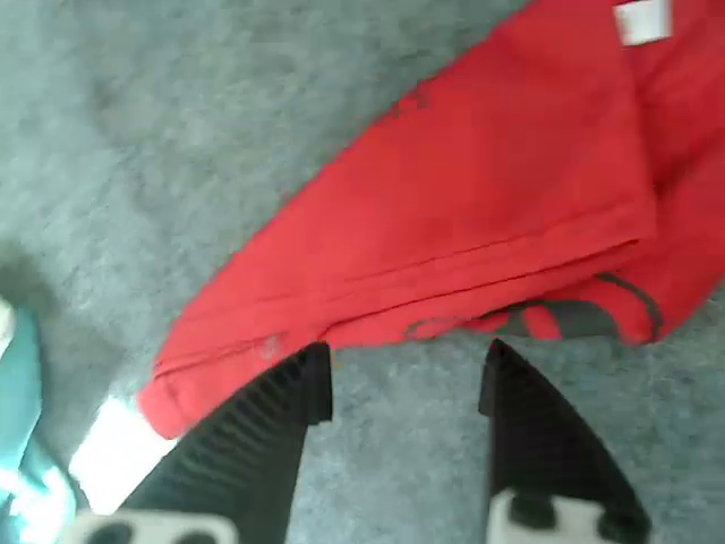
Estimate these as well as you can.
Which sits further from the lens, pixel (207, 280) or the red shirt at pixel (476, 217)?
Pixel (207, 280)

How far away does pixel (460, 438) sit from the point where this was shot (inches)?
9.8 in

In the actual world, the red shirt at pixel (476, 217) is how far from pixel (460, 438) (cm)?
10.9 cm

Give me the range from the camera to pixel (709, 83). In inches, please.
7.5 in

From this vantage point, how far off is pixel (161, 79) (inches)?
9.9 in

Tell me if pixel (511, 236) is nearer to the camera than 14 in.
Yes

